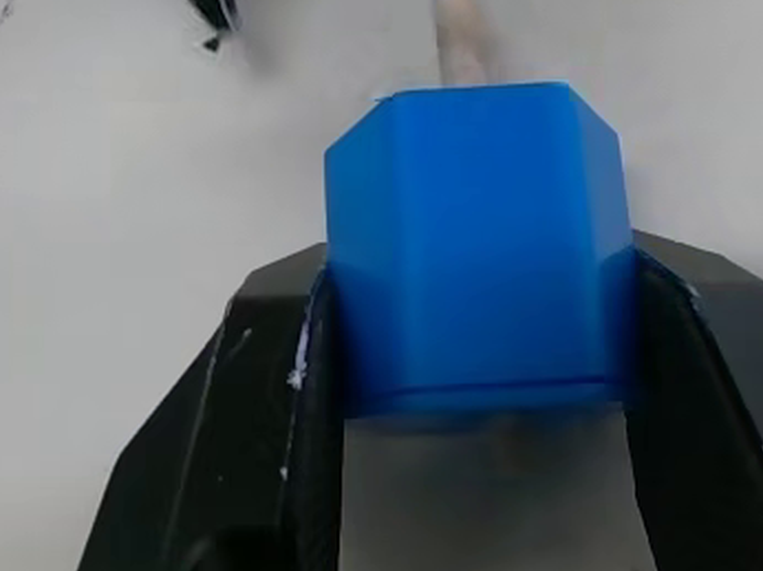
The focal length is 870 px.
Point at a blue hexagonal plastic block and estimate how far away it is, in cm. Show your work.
Position in the image: (477, 201)
Endpoints: (471, 89), (489, 411)
Span in the image = √((489 − 471)² + (411 − 89)²) = 323 px
Actual span ≈ 3.0 cm
Depth = focal length × actual span ÷ span in the image = 870 × 3.0 ÷ 323 = 8.1 cm
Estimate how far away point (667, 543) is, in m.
0.077
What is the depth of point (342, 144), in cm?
9.2
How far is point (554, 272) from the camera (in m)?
0.077
